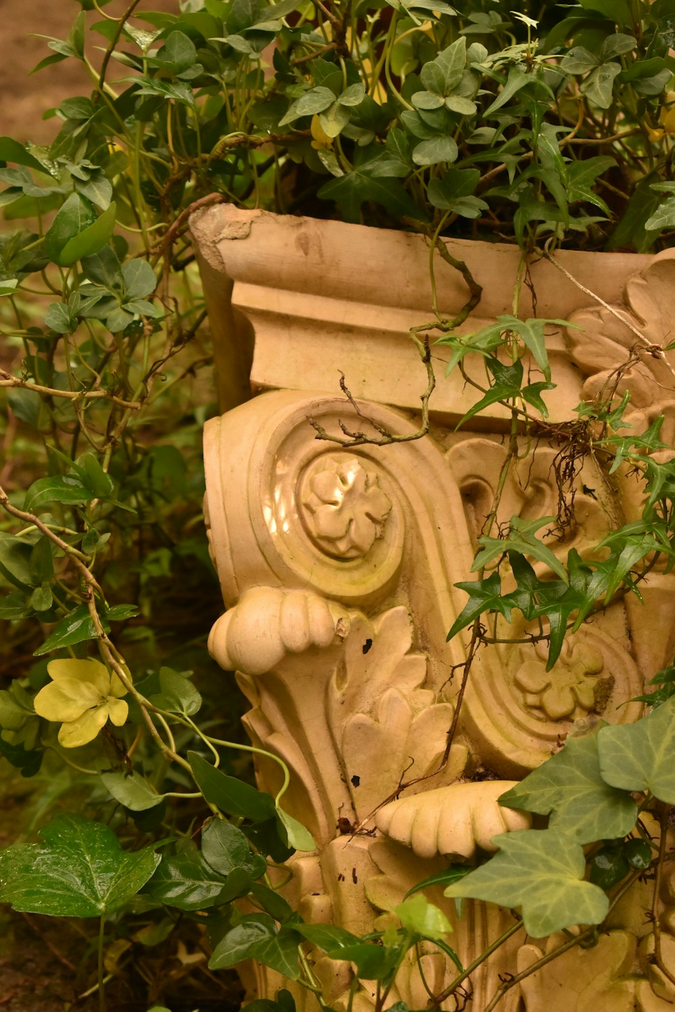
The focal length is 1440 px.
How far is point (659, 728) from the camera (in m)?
0.76
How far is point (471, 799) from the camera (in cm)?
80.0
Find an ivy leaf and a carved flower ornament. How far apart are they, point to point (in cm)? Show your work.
Ivy leaf: at (537, 882), depth ≈ 72.1 cm
Carved flower ornament: at (345, 508), depth ≈ 86.8 cm
Offset in the image plane ≈ 20.9 cm
Depth offset = 86.8 - 72.1 = 14.7 cm
Total distance = sqrt(offset in the image plane^2 + depth offset^2) = sqrt(20.9^2 + 14.7^2) = 25.6 cm
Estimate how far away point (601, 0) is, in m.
0.87
